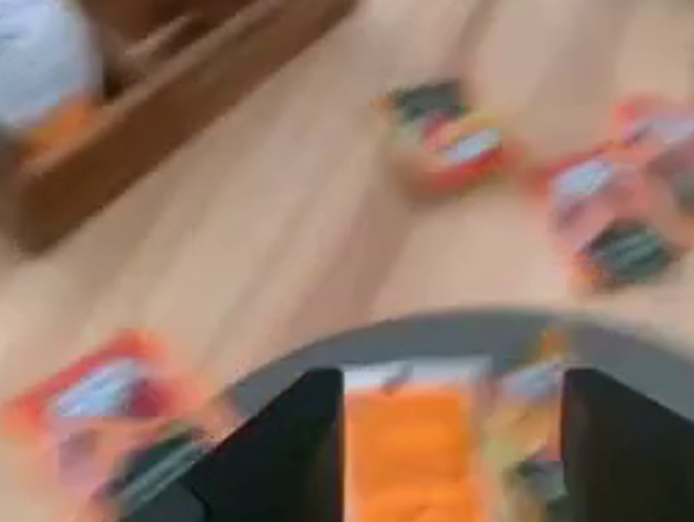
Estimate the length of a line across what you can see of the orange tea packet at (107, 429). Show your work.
Real size ≈ 5.9 cm
Edge pixels: (50, 473), (181, 374)
Size in pixels = √((181 - 50)² + (473 - 374)²) = 164 px
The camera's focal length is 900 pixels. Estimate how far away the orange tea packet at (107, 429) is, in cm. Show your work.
Depth = focal length · real size / size in pixels = 900 · 5.9 / 164 = 32.4 cm
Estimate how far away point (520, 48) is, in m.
0.512
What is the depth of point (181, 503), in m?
0.071
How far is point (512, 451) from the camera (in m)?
0.353
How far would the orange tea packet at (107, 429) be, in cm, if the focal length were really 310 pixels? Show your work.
Depth = focal length · real size / size in pixels = 310 · 5.9 / 164 = 11.2 cm
